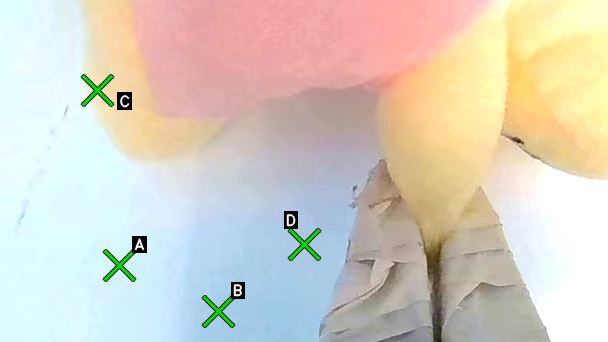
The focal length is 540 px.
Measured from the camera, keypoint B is 154 millimeters away.
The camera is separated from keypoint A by 154 millimeters.
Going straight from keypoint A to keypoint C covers 48 millimeters.
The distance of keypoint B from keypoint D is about 31 millimeters.
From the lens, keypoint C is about 157 millimeters away.
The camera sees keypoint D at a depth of 157 millimeters.
